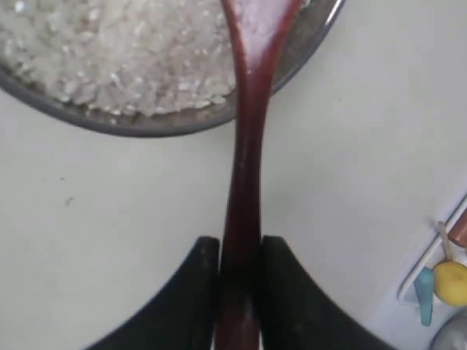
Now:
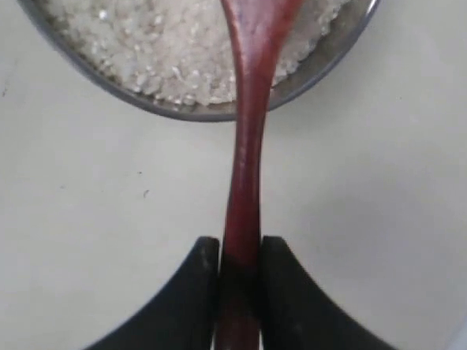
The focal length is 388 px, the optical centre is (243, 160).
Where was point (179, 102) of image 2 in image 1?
[118, 112]
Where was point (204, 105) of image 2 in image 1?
[148, 116]
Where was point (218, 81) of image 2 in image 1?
[164, 89]
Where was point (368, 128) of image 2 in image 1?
[309, 129]
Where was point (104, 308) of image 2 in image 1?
[19, 329]
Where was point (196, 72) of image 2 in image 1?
[139, 80]
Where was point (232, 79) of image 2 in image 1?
[182, 87]
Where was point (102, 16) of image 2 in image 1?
[19, 9]
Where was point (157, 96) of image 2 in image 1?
[90, 106]
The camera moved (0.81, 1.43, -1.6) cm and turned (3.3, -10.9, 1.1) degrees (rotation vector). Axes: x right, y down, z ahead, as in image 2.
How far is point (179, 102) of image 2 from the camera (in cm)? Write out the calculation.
In image 1: (118, 112)
Lens distortion: small
Corrected for the turn = (118, 112) rotated by (-3.3, 10.9, -1.1) degrees = (195, 138)
Shift in y = 138 - 102 = 36 px
Pixels from centre = 138 - 160 = -22 px
Depth = (focal length * move down - pixels from centre * move ahead) / shift = (388 * 1.43 - (-22) * (-1.6)) / 36 = (554.84 - 35.2) / 36 = 519.64 / 36 = 14.4 cm
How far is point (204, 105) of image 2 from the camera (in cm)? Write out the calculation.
In image 1: (148, 116)
Lens distortion: small
Corrected for the turn = (148, 116) rotated by (-3.3, 10.9, -1.1) degrees = (223, 141)
Shift in y = 141 - 105 = 36 px
Pixels from centre = 141 - 160 = -19 px
Depth = (focal length * move down - pixels from centre * move ahead) / shift = (388 * 1.43 - (-19) * (-1.6)) / 36 = (554.84 - 30.4) / 36 = 524.44 / 36 = 14.6 cm
